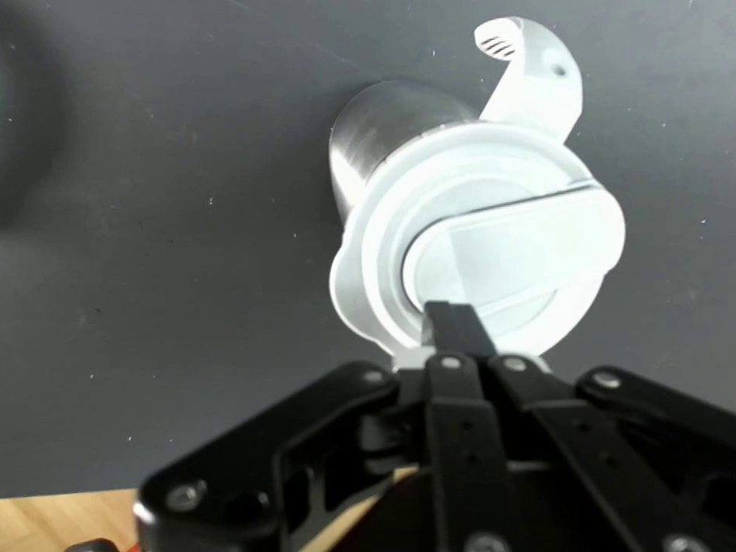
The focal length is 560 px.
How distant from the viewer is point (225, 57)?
38.2 centimetres

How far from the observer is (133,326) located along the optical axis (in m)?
0.449

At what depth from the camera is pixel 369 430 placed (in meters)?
0.119

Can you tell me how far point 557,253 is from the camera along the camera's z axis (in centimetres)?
17.8

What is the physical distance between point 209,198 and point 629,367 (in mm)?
373

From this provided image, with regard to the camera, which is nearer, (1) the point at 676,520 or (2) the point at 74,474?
(1) the point at 676,520

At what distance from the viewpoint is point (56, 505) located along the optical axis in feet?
4.691

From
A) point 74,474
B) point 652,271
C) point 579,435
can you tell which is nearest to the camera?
point 579,435

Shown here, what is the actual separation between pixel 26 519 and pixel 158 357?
1.340 meters

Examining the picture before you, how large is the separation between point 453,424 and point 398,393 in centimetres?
2.7

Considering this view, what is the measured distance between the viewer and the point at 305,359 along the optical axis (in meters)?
0.468

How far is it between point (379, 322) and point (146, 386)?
35.0 centimetres

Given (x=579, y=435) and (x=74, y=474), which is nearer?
(x=579, y=435)

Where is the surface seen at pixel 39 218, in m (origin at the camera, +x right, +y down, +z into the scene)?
(-0.245, -0.043, 0.412)

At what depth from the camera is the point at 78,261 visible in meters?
0.426

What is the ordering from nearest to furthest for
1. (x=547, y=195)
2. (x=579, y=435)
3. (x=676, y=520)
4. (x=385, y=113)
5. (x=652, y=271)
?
(x=676, y=520), (x=579, y=435), (x=547, y=195), (x=385, y=113), (x=652, y=271)

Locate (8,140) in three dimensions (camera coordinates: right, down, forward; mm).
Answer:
(-255, -96, 392)

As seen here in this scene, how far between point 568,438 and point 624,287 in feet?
1.319

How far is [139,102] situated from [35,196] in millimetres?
108

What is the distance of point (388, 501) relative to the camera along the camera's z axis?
0.089m

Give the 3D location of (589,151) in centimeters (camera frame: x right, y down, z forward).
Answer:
(16.1, -9.1, 41.6)

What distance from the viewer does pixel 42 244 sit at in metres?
0.420

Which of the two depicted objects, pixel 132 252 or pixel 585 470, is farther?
pixel 132 252
